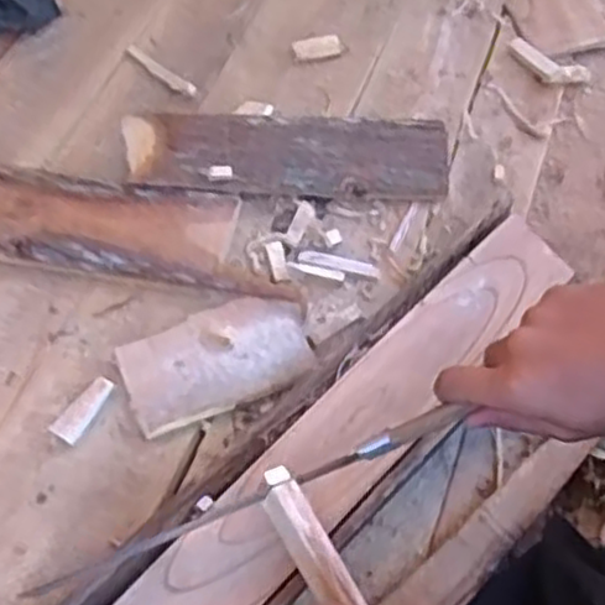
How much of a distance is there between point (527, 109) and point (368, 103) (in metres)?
0.136

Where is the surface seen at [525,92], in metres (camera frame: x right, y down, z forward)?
(0.192, -0.181, 0.735)

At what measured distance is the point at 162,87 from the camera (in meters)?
0.768

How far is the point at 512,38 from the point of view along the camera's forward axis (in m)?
0.760

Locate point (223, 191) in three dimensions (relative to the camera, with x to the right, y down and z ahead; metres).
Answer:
(-0.059, -0.085, 0.674)

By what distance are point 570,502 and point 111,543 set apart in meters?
0.288

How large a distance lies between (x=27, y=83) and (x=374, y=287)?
0.364 metres

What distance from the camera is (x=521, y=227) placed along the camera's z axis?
1.892 feet

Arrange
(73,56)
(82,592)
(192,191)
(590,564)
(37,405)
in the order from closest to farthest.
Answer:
(590,564) → (82,592) → (37,405) → (192,191) → (73,56)

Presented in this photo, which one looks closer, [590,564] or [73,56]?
[590,564]

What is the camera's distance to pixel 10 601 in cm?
54.3

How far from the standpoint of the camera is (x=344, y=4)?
802mm

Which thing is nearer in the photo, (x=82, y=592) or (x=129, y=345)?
(x=82, y=592)

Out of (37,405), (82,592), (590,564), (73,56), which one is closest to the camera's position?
(590,564)

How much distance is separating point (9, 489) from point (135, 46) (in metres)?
0.415

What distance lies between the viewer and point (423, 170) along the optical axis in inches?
26.46

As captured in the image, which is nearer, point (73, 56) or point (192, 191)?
point (192, 191)

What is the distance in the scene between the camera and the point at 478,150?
0.711m

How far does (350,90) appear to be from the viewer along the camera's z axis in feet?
2.467

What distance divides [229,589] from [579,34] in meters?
0.560

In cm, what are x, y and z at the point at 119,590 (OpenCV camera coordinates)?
(-10.0, 15.9, 50.0)

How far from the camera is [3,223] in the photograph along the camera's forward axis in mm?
671

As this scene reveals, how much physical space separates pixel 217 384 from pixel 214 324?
4.4 centimetres
